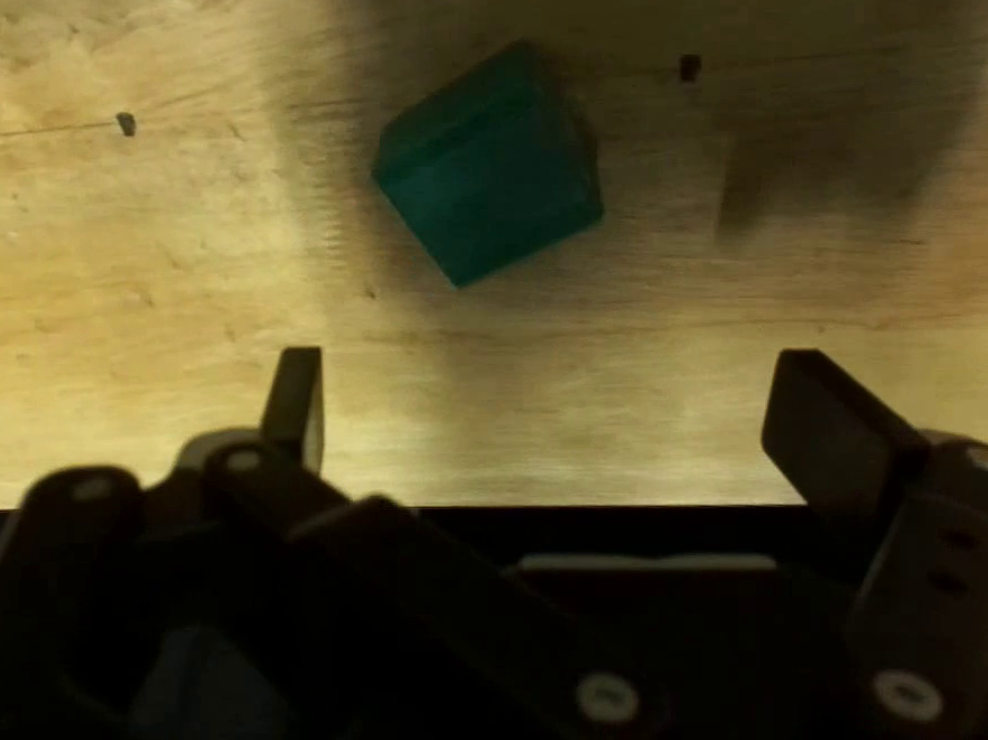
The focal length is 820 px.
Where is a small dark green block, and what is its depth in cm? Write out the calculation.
Position in the image: (484, 172)
Endpoints: (402, 217), (574, 122)
Span in the image = √((574 − 402)² + (217 − 122)²) = 196 px
Physical span ≈ 4.1 cm
Distance = focal length × physical span / span in the image = 820 × 4.1 / 196 = 17.2 cm
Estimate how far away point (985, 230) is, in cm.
20.3
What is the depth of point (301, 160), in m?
0.214
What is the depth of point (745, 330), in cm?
22.9
